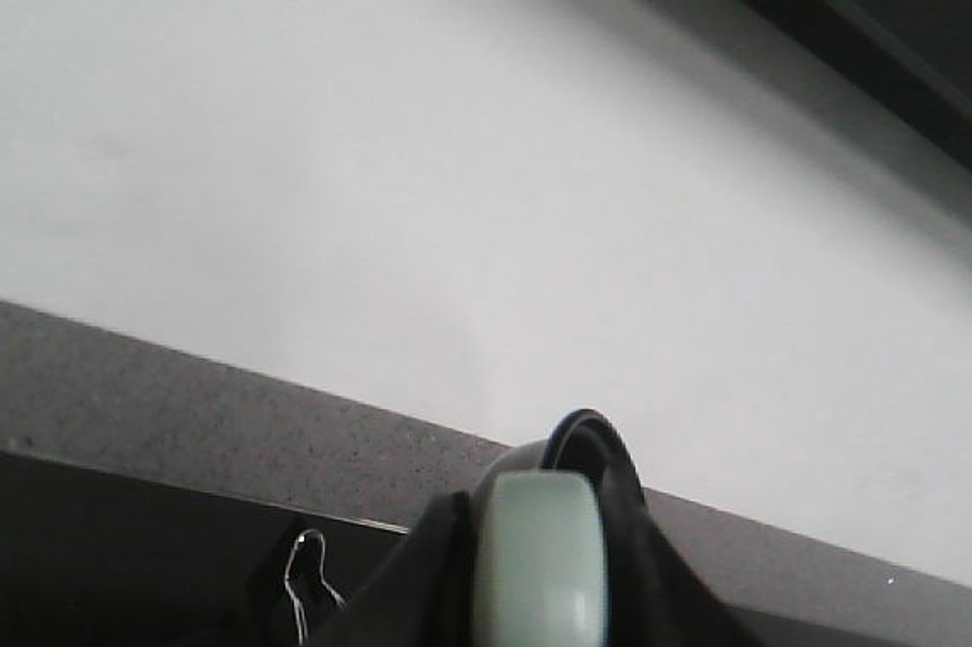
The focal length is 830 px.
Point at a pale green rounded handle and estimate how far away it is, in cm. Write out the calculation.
Pixel: (541, 585)
Edge pixels: (473, 618), (605, 618)
Size in the image = 605 - 473 = 132 px
Physical size ≈ 1.4 cm
Distance = focal length * physical size / size in the image = 830 * 1.4 / 132 = 8.8 cm
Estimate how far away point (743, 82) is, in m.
0.43
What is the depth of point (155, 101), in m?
0.36
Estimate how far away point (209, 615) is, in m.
0.35
